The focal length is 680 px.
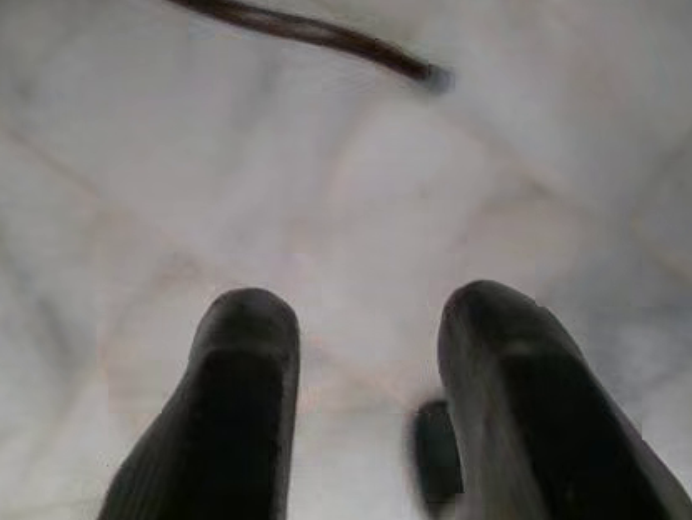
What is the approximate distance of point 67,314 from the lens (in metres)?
0.704

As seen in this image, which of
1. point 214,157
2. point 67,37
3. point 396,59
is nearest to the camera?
point 396,59

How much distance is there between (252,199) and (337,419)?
0.767ft

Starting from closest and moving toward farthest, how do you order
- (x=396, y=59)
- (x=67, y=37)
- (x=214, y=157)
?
(x=396, y=59) < (x=214, y=157) < (x=67, y=37)

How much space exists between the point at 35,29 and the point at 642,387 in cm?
77.5

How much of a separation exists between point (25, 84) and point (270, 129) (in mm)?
327

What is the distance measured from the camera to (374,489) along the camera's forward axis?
64.0 cm

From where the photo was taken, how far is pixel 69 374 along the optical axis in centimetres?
69.1

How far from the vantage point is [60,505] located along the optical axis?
67.3 cm

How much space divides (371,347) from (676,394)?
280 millimetres

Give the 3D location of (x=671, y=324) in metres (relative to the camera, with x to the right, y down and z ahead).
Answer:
(0.297, 0.059, 0.625)

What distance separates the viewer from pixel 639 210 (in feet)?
2.100

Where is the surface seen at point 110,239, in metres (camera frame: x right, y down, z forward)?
(-0.248, -0.022, 0.714)

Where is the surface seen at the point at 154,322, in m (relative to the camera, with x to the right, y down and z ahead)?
(-0.194, 0.064, 0.682)

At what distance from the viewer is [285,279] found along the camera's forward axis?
26.38 inches

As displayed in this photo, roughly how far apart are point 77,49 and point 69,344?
0.351 m

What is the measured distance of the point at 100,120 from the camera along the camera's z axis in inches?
30.10

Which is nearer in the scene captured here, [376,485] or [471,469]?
[471,469]

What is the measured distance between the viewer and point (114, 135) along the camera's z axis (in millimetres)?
753

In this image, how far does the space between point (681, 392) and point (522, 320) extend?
61.4cm

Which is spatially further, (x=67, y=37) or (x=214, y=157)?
(x=67, y=37)

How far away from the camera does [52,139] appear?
2.539 feet

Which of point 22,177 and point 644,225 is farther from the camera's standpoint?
point 22,177
